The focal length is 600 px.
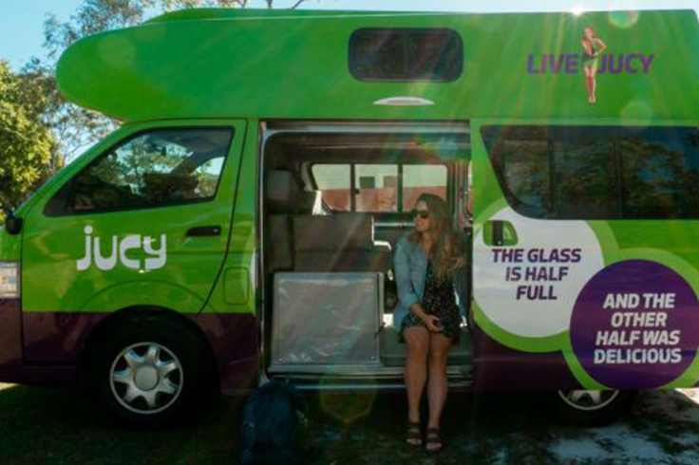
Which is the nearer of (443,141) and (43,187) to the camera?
(43,187)

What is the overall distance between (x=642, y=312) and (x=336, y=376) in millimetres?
2065

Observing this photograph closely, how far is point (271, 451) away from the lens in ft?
11.6

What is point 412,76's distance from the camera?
3.96 metres

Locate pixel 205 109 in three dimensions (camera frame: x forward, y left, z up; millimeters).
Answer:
(3920, 937, 801)

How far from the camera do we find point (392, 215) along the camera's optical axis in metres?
6.52

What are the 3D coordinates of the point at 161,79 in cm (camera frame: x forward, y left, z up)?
(391, 122, 100)

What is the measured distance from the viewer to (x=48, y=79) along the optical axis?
26953 mm

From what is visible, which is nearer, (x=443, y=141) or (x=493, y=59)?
(x=493, y=59)

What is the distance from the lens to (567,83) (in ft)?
12.9

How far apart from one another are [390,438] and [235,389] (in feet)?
3.61

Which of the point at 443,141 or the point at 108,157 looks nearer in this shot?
the point at 108,157

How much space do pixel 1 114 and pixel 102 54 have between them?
28.8 m

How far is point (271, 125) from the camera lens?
13.2 ft

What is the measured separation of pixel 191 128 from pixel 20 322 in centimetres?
169

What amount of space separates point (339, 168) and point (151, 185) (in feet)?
8.86

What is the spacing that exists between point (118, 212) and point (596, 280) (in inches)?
123

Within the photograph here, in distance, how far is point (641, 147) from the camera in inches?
156

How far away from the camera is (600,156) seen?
394cm

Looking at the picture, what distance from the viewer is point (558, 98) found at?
3.92 meters

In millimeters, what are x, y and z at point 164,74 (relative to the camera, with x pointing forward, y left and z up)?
(3908, 1199, 1026)
